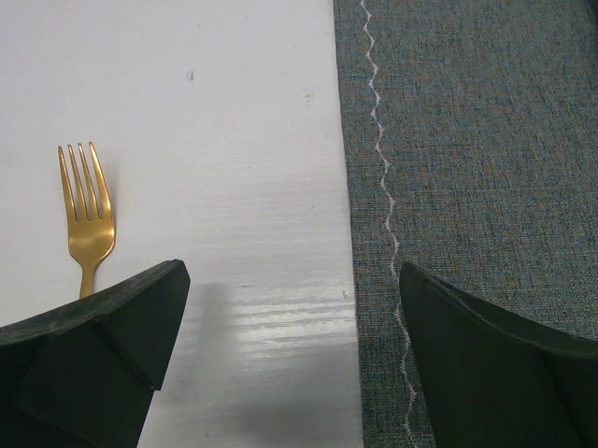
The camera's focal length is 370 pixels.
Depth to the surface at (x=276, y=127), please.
21.0 centimeters
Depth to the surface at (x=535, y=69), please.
21.9 centimeters
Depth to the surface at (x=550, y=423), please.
6.2 centimeters
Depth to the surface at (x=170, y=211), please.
19.4 centimeters
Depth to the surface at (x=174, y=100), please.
21.9 centimeters
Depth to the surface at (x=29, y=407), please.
6.8 centimeters
